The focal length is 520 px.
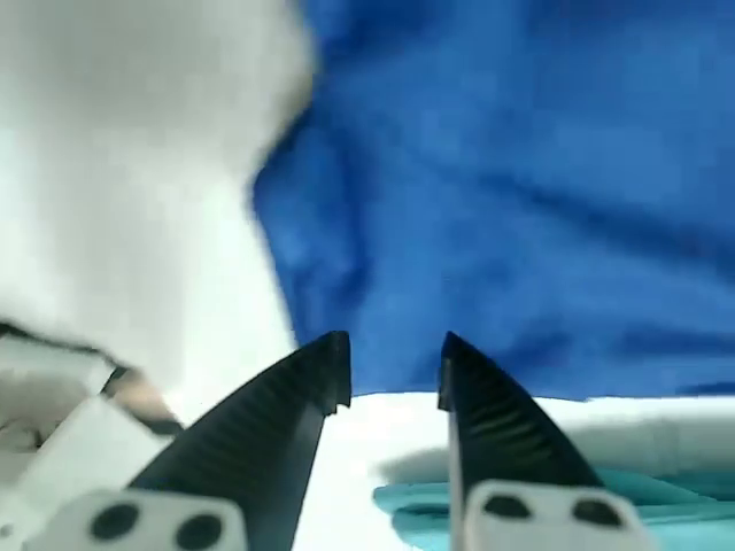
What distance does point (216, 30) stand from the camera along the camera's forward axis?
0.150 m

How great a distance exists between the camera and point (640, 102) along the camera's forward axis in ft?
0.455

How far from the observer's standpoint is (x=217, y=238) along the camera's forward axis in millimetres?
187

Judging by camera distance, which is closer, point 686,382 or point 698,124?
point 698,124

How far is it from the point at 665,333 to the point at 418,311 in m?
0.080

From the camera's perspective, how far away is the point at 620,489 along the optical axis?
0.659 feet

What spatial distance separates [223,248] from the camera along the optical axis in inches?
7.42

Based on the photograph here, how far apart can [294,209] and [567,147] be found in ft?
0.287

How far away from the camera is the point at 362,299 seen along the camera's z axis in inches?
7.37

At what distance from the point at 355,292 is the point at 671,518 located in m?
0.136

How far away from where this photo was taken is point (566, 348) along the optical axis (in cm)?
17.8

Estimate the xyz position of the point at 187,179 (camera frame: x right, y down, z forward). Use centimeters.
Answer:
(-6.5, -3.3, 17.7)

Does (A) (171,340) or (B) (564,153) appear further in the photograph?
(A) (171,340)

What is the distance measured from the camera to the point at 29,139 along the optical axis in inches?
7.02

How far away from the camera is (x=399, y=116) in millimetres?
152

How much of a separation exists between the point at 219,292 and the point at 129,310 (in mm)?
43

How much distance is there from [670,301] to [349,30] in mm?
126

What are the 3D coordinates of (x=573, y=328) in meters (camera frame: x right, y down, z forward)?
(0.065, 0.018, 0.175)

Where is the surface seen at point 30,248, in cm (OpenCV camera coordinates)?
(-13.6, -1.1, 20.2)

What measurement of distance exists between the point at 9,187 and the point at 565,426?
0.229 meters

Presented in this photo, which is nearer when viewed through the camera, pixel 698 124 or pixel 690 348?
pixel 698 124

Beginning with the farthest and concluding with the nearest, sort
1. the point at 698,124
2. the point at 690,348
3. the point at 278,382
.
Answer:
the point at 690,348, the point at 698,124, the point at 278,382

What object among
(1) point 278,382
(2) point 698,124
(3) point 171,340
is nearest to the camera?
(1) point 278,382
